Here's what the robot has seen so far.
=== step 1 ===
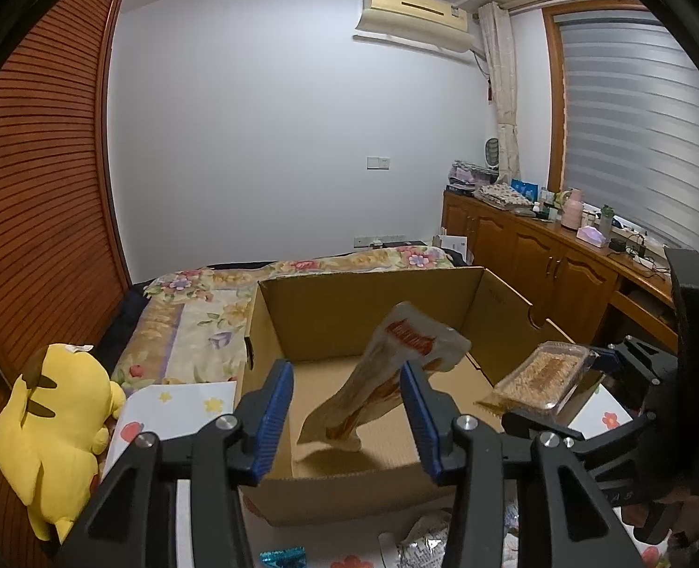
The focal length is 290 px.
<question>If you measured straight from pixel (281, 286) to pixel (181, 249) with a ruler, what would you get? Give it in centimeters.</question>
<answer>Roughly 189.7 cm.</answer>
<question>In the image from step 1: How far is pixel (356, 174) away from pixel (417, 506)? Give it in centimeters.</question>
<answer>Straight line: 200.8 cm.</answer>
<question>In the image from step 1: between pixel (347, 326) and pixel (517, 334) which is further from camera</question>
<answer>I think pixel (347, 326).</answer>
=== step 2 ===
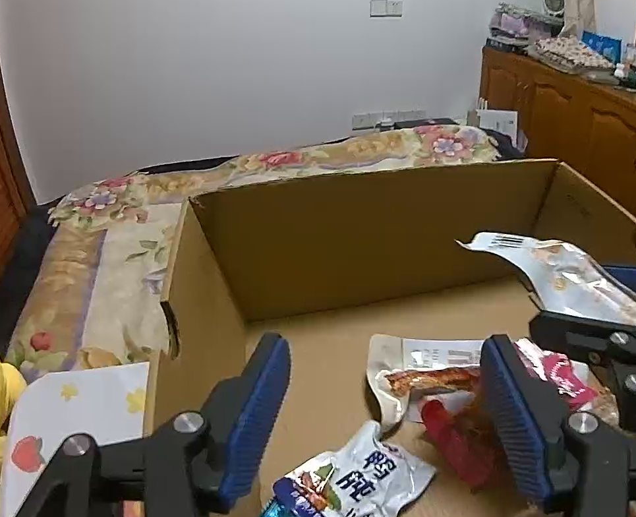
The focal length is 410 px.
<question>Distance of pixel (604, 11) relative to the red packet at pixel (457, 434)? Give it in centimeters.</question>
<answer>~215.4 cm</answer>
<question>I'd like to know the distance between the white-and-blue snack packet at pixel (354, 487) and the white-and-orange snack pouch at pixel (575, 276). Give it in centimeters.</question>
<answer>Roughly 16.3 cm in a straight line.</answer>
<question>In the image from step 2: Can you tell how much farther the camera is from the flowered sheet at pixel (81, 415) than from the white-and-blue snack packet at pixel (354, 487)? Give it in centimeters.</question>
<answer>Just about 6.6 cm.</answer>
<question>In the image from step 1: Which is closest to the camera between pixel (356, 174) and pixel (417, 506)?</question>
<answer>Pixel (417, 506) is nearer the lens.</answer>
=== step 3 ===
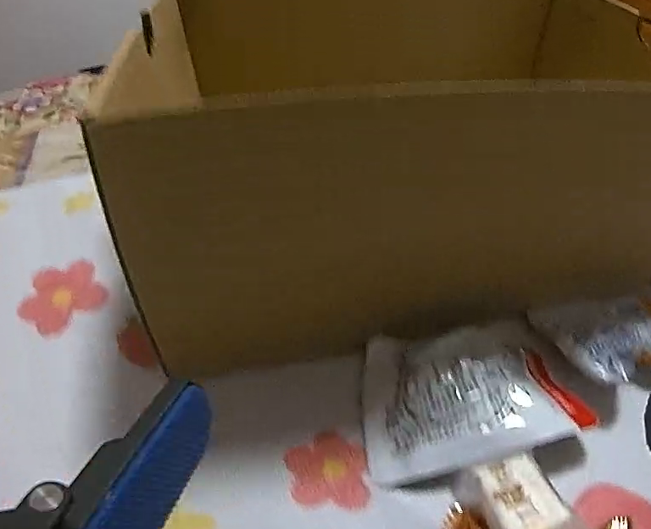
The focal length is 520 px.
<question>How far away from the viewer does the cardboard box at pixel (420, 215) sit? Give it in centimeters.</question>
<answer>About 17.8 cm.</answer>
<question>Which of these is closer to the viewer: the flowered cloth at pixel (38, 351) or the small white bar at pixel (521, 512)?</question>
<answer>The small white bar, it seems.</answer>
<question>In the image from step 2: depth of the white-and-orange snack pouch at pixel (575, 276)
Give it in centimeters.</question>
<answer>15.9 cm, roughly.</answer>
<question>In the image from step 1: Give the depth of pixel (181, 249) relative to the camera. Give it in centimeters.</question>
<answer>Looks like 182.3 cm.</answer>
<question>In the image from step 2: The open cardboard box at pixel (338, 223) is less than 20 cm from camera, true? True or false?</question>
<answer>False.</answer>
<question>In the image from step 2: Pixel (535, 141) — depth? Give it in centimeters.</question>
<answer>Approximately 167.7 cm.</answer>
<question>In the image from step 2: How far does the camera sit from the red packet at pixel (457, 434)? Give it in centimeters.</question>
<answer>Somewhere near 22.4 cm.</answer>
